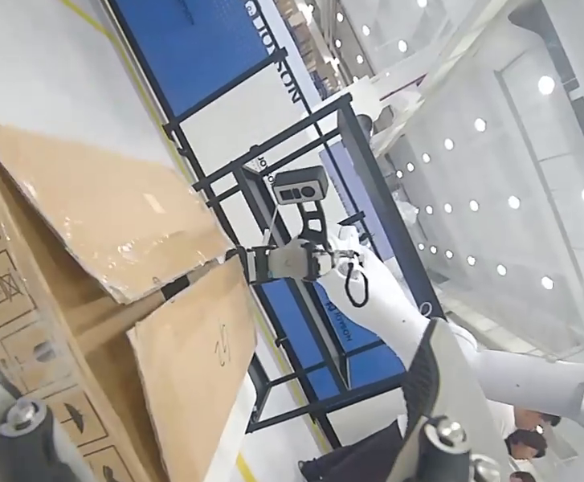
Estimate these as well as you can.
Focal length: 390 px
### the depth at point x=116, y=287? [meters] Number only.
0.19

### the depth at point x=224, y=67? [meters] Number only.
3.25

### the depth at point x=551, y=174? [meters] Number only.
5.67

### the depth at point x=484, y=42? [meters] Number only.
5.76

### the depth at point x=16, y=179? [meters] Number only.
0.17

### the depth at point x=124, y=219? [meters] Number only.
0.25

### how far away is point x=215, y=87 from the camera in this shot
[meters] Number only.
3.27

